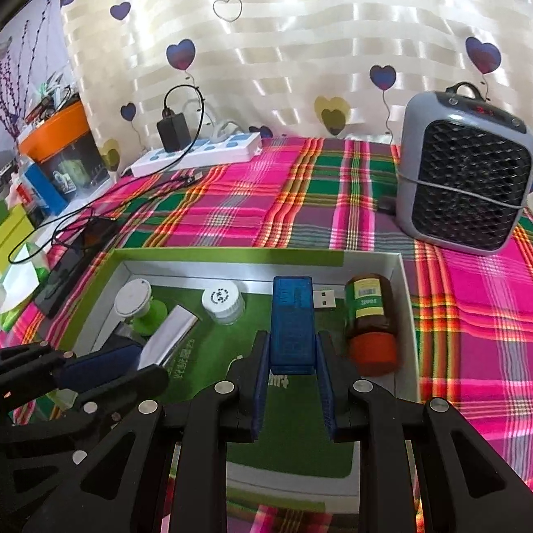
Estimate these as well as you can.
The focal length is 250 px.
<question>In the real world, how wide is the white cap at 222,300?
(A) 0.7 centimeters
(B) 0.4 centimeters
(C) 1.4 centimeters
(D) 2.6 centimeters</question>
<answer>D</answer>
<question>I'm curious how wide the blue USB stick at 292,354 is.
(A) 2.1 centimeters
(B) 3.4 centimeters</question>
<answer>A</answer>
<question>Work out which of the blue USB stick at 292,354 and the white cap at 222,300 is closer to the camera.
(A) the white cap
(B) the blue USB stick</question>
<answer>B</answer>
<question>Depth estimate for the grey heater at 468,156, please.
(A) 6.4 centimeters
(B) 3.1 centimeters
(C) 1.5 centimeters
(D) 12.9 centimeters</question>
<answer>D</answer>
